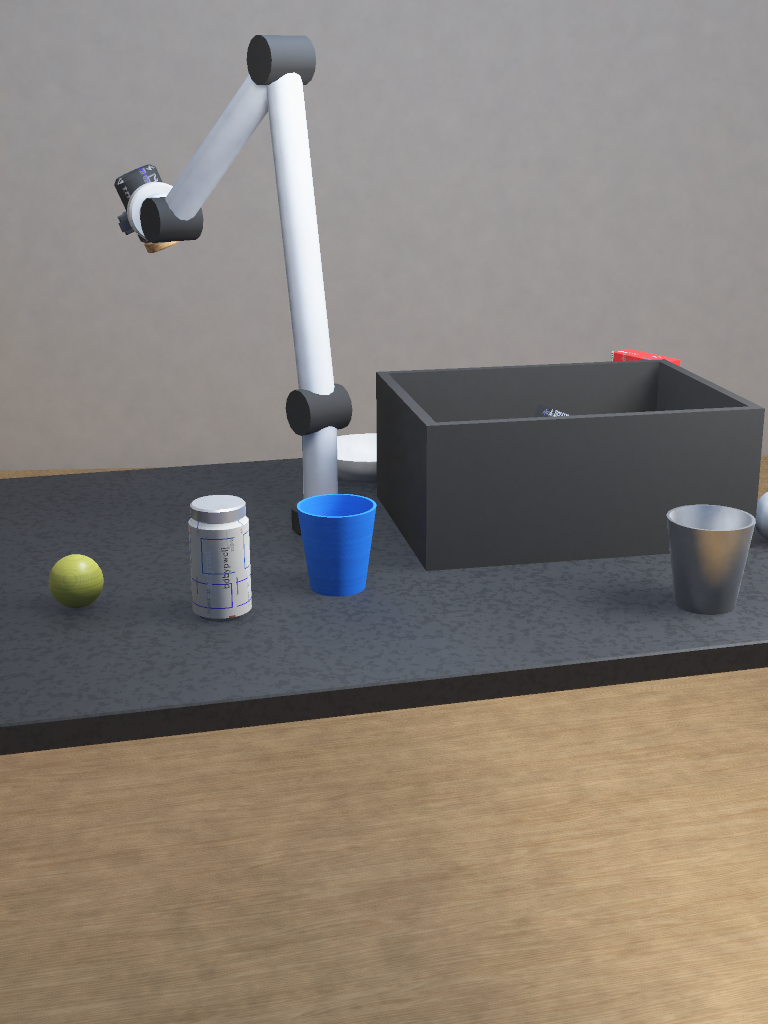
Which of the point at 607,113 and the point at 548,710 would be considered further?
the point at 607,113

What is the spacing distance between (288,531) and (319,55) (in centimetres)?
310.6

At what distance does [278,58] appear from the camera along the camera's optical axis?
1.537 m

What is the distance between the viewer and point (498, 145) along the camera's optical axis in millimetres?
4521

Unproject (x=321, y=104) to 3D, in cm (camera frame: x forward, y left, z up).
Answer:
(444.7, 20.5, 133.5)

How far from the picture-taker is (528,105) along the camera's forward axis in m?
4.488

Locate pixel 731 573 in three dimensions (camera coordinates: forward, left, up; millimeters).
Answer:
(1398, -358, -63)

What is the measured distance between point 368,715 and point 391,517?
1.243 metres

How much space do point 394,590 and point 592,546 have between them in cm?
25.2

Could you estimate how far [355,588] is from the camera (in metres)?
1.474

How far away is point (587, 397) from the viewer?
1828 mm

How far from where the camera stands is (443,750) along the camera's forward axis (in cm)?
274.6

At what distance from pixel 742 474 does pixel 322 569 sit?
512mm

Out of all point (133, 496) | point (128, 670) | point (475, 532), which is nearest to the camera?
point (128, 670)

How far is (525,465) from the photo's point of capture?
1.531 metres

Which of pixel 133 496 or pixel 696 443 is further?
pixel 133 496

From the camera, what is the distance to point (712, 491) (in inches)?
62.43
